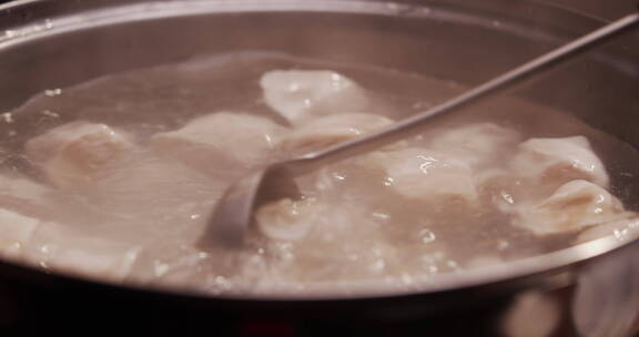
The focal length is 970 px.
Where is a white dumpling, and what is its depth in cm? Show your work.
Location: (221, 142)
Edge pixels: (152, 147), (285, 130)
Apparent span = √((285 − 152)² + (147 − 130)²) = 134 px
Real span ≈ 6.5 cm
Depth = focal length × real span / apparent span = 970 × 6.5 / 134 = 47.1 cm
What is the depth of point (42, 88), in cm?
52.9
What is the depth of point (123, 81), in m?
0.546
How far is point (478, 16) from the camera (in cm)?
56.3
